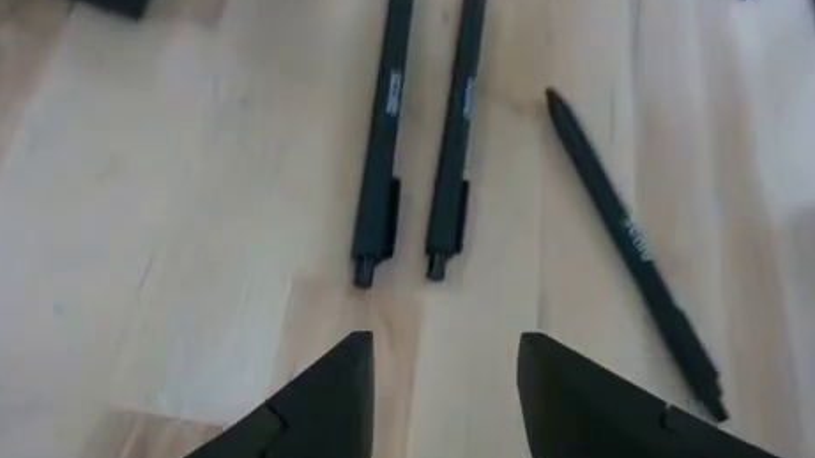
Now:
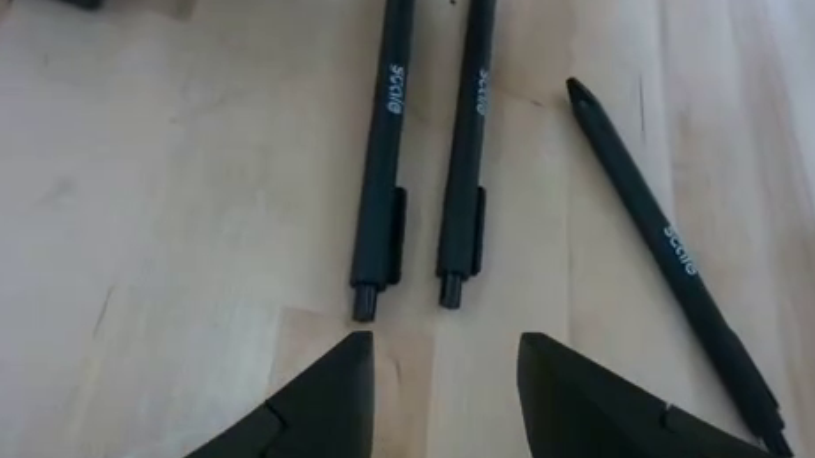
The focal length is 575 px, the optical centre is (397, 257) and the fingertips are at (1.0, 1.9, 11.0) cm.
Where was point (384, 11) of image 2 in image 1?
[384, 25]
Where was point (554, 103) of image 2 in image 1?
[534, 109]
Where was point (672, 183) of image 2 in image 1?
[635, 181]
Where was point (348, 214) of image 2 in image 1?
[350, 200]
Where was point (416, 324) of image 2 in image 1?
[407, 292]
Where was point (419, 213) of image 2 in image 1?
[411, 200]
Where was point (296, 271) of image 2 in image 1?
[305, 245]
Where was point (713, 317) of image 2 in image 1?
[666, 298]
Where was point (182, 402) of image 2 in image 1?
[209, 352]
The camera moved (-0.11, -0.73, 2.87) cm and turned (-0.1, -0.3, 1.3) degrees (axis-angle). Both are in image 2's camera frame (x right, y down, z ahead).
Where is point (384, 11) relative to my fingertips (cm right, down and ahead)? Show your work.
Match in image 1: (384, 25)
Lens distortion: small
With the camera's turn undone = (384, 25) rotated by (0.1, 0.3, -1.3) degrees = (382, 24)
Shift in y = 24 - 11 = 13 px
Pixels from centre = 24 - 257 = -233 px
Depth = (focal length · move down - pixels from centre · move ahead) / shift = (575 · (-0.73) - (-233) · 2.87) / 13 = (-419.75 - (-668.71)) / 13 = 248.96 / 13 = 19.2 cm
Right of the camera = (x - centre x) · depth / focal length = (384 - 397) · 19.2 / 575 = -0.4 cm
Down from the camera = (y - centre y) · depth / focal length = (11 - 257) · 19.2 / 575 = -8.2 cm
Offset = (right, down, depth) - fingertips = (-0.4, -8.2, 19.2) - (1.0, 1.9, 11.0) = (-1.4, -10.1, 8.2) cm
Is that point where the fingertips would close? no
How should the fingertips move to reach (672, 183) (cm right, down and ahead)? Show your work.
Match in image 1: (635, 181)
Lens distortion: small
With the camera's turn undone = (635, 181) rotated by (0.1, 0.3, -1.3) degrees = (637, 174)
Shift in x = 637 - 672 = -35 px
Pixels from centre = 637 - 397 = 240 px
Depth = (focal length · move right - pixels from centre · move ahead) / shift = (575 · (-0.11) - 240 · 2.87) / (-35) = (-63.25 - 688.8) / (-35) = -752.05 / (-35) = 21.5 cm
Right of the camera = (x - centre x) · depth / focal length = (672 - 397) · 21.5 / 575 = 10.3 cm
Down from the camera = (y - centre y) · depth / focal length = (183 - 257) · 21.5 / 575 = -2.8 cm
Offset = (right, down, depth) - fingertips = (10.3, -2.8, 21.5) - (1.0, 1.9, 11.0) = (9.3, -4.7, 10.5) cm
Is that point where the fingertips would close? no
